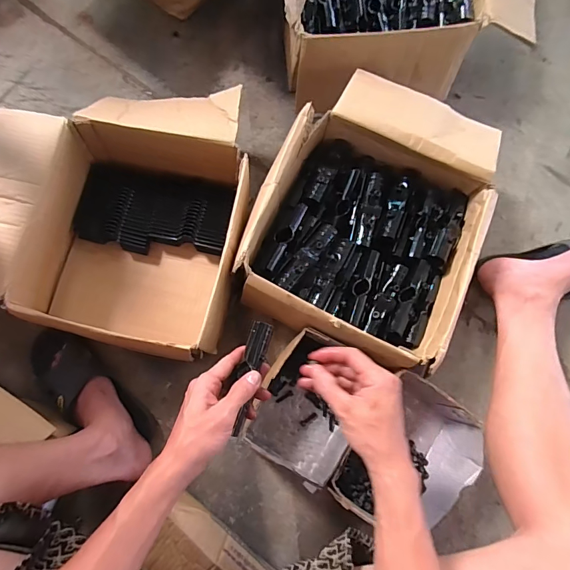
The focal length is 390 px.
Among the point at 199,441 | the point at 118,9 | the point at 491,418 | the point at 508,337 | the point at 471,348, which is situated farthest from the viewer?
the point at 118,9

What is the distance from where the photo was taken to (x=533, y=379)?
0.57 m

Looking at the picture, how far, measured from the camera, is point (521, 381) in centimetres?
57.7

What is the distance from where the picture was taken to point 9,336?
2.004ft

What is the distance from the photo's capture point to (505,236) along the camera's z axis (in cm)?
77.1

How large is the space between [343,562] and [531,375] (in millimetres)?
352

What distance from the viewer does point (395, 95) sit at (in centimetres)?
67.6

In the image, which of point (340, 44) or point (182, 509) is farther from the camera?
point (340, 44)

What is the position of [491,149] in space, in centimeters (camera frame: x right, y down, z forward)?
(31.2, -20.9, 66.1)

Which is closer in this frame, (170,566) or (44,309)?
(170,566)

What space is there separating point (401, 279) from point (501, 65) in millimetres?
542

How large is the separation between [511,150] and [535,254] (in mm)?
218

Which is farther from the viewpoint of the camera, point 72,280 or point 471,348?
point 471,348

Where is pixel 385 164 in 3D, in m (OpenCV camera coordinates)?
(0.166, -0.208, 0.714)

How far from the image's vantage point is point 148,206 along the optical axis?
67.6 centimetres

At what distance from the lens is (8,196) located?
0.54 metres

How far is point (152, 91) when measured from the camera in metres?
0.77

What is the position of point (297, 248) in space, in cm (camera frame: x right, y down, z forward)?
(1.3, -5.6, 63.2)

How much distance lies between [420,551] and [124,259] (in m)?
0.58

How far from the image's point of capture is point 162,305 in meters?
0.66

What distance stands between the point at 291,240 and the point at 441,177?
0.26 metres

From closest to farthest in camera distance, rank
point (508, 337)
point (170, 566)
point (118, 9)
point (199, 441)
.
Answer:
point (199, 441) → point (170, 566) → point (508, 337) → point (118, 9)

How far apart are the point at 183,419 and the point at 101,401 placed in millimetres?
243
